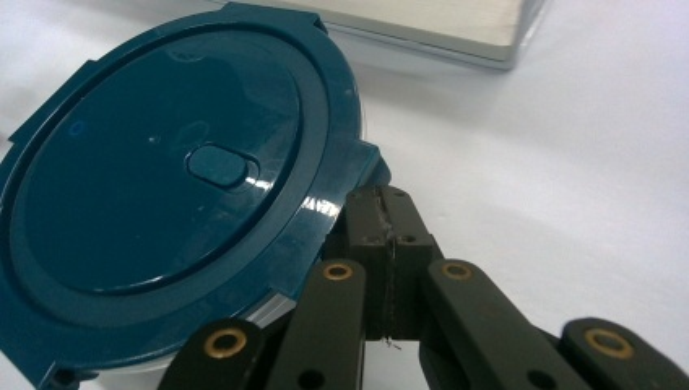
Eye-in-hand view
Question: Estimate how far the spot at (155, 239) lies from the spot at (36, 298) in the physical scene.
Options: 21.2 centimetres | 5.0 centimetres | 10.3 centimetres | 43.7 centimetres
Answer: 5.0 centimetres

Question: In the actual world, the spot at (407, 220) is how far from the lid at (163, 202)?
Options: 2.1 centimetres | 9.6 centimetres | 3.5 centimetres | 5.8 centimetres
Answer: 9.6 centimetres

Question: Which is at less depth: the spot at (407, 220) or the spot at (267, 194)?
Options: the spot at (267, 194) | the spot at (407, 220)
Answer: the spot at (407, 220)

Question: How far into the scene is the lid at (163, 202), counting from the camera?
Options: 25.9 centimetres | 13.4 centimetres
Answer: 13.4 centimetres

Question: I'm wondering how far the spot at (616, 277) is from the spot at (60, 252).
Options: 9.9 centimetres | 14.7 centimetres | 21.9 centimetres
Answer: 21.9 centimetres

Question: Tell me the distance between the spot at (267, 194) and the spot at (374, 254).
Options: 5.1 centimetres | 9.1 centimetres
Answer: 5.1 centimetres

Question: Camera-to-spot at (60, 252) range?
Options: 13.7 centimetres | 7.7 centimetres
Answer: 13.7 centimetres

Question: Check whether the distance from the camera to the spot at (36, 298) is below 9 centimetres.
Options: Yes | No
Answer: No

